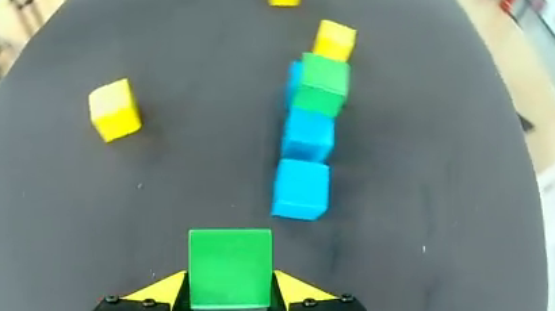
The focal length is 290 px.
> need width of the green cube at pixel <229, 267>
3.0 cm, roughly.
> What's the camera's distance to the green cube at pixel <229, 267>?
9.8 cm.
